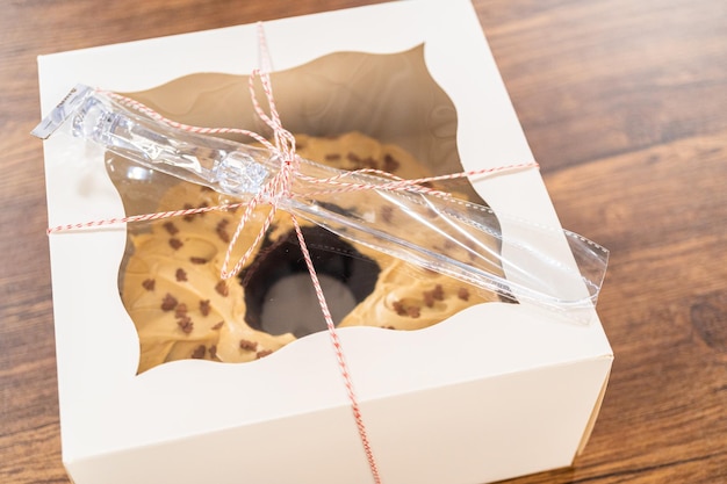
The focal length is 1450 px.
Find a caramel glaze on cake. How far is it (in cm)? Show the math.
Pixel: (223, 310)
Endpoints: (122, 293), (495, 296)
Apparent size = √((495 − 122)² + (296 − 293)²) = 373 px
Real size ≈ 18.7 cm
Distance from the camera = focal length × real size ÷ apparent size = 1450 × 18.7 ÷ 373 = 72.7 cm
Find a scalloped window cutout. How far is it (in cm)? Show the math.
Pixel: (278, 275)
Endpoints: (135, 324), (448, 98)
Apparent size = √((448 − 135)² + (324 − 98)²) = 386 px
Real size ≈ 19.8 cm
Distance from the camera = focal length × real size ÷ apparent size = 1450 × 19.8 ÷ 386 = 74.4 cm
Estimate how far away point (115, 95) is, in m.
0.791
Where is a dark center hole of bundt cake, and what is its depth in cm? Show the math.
Pixel: (294, 283)
Endpoints: (245, 302), (373, 260)
Apparent size = √((373 − 245)² + (302 − 260)²) = 135 px
Real size ≈ 6.8 cm
Distance from the camera = focal length × real size ÷ apparent size = 1450 × 6.8 ÷ 135 = 73.0 cm
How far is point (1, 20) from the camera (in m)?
0.976
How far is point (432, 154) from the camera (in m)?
0.769
